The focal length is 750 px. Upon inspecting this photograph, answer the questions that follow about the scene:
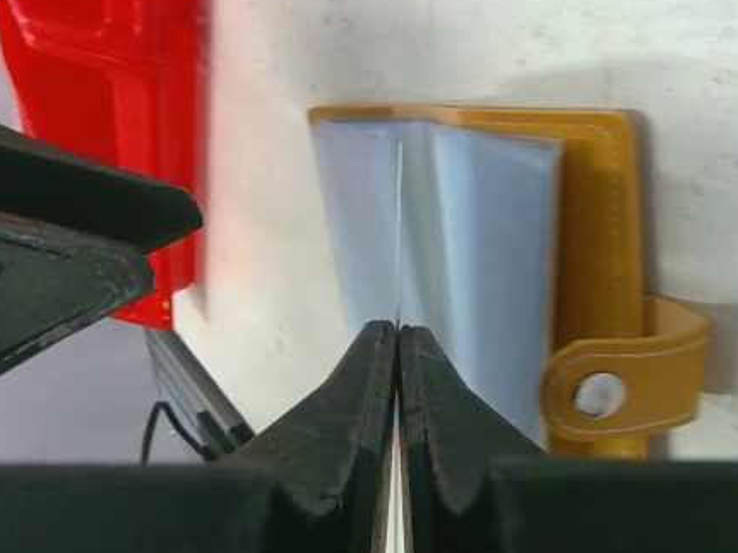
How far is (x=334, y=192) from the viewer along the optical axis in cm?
27.5

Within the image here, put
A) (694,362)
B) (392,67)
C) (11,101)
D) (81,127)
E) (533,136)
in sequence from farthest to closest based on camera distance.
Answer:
1. (11,101)
2. (81,127)
3. (392,67)
4. (533,136)
5. (694,362)

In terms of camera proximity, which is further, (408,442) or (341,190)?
(341,190)

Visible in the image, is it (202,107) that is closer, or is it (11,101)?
(202,107)

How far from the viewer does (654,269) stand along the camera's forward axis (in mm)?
161

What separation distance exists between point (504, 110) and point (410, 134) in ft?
0.134

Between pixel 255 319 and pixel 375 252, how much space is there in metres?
0.213

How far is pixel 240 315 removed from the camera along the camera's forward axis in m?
0.485

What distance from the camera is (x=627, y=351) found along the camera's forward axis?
0.479 ft

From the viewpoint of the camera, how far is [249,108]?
0.357 m

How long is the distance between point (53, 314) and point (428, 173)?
10.6 cm

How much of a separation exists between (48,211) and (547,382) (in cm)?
16.2

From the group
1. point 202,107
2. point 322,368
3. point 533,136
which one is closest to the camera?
point 533,136

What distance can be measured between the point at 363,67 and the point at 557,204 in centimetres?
10.6

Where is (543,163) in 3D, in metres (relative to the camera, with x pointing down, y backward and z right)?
(-0.026, -0.166, 0.040)

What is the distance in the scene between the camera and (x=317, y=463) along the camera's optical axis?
0.080 metres

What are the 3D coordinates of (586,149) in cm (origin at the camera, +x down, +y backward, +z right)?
(-2.8, -16.3, 4.9)

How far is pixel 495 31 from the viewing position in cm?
18.5

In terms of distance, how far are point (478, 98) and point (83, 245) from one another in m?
0.108

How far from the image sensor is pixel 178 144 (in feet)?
1.457

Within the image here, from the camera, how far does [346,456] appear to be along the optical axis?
0.081 metres

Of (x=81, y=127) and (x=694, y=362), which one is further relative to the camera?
(x=81, y=127)

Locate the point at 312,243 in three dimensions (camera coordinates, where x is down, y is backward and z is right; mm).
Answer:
(-15, -336, -25)
